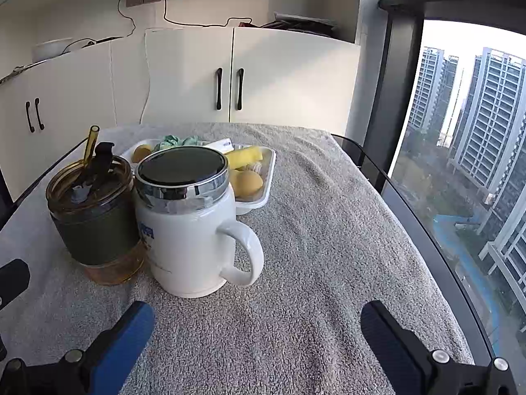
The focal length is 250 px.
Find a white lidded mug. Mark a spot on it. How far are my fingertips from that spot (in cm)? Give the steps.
Where the fingertips would meet: pixel (258, 300), depth ≈ 12.9 cm
White lidded mug: pixel (189, 229), depth ≈ 17.9 cm
Forward = object depth - fingertip depth = 17.9 - 12.9 = 5.0 cm
Right of the fingertips ≈ -5.0 cm
Down from the fingertips ≈ -3.7 cm
Straight-line distance = sqrt(forward^2 + right^2 + down^2) = sqrt(5.0^2 + (-5.0)^2 + (-3.7)^2) = 8.0 cm
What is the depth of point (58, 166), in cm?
43.6
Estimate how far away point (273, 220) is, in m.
0.331
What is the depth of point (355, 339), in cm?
20.3
